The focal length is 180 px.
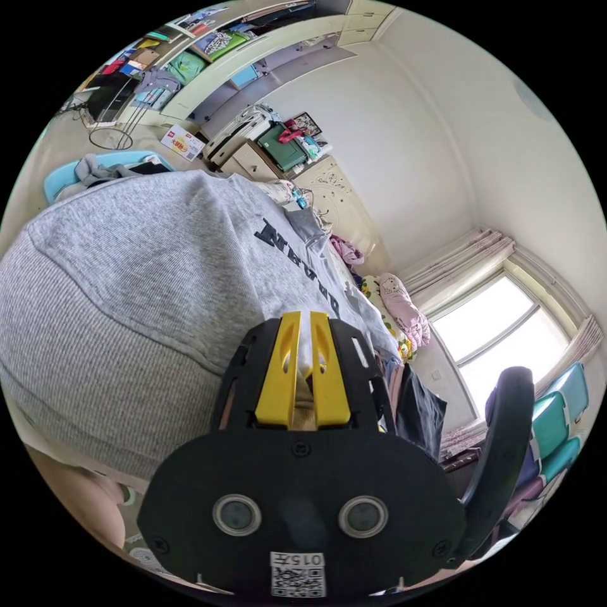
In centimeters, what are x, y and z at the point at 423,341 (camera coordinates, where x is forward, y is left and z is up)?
(189.8, -145.5, -39.8)

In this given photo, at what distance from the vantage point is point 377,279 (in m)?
2.423

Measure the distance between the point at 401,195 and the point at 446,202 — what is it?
97.7cm

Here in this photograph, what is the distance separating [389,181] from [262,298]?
124.36 inches

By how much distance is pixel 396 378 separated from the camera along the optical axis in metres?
0.652

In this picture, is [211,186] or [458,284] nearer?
[211,186]

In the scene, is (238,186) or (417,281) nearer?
(238,186)

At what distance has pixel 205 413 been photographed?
0.100 metres

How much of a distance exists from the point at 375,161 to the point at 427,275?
2.033 m

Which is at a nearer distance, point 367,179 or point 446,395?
point 446,395

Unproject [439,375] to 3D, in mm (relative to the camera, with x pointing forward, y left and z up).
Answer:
(1751, -1647, -821)

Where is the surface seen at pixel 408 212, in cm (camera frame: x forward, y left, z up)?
(250.1, -175.3, 165.7)

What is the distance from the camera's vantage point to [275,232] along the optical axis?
459mm

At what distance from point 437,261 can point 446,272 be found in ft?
1.173

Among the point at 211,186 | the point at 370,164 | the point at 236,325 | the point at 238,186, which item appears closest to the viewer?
the point at 236,325

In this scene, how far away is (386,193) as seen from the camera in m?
2.345

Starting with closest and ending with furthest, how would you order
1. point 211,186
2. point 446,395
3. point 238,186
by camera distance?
point 211,186 → point 238,186 → point 446,395

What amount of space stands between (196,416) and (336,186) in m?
2.916

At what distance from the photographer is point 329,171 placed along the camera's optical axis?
2.120m

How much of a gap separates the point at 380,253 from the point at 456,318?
1702 mm

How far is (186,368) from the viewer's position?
10.5cm

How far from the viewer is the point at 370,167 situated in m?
2.116

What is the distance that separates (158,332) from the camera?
0.323 feet
